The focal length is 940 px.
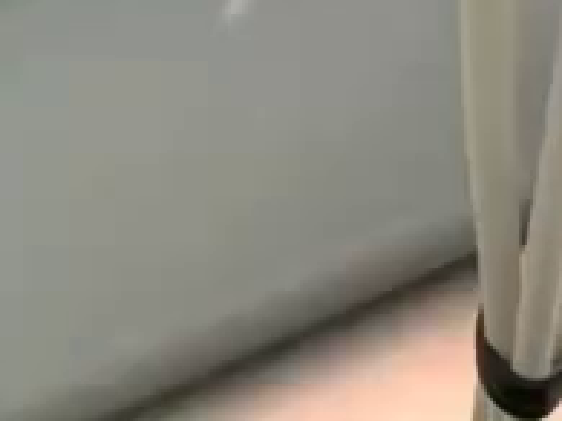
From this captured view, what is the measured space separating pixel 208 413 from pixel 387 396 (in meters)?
0.07

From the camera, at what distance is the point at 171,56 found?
1388 millimetres

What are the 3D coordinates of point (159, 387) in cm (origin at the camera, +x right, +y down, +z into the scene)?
(-4.6, 6.9, 36.5)

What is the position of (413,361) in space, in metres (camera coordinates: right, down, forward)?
(0.054, 0.061, 0.373)

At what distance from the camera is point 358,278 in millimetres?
380

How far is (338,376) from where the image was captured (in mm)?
373

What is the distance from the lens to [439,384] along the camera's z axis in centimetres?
36.7

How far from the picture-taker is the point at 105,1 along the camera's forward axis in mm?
1446

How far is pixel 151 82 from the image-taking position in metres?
1.37

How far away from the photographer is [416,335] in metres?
0.38

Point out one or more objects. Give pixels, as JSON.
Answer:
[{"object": "black band", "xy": [534, 384]}]

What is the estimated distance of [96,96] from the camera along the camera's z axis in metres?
1.37
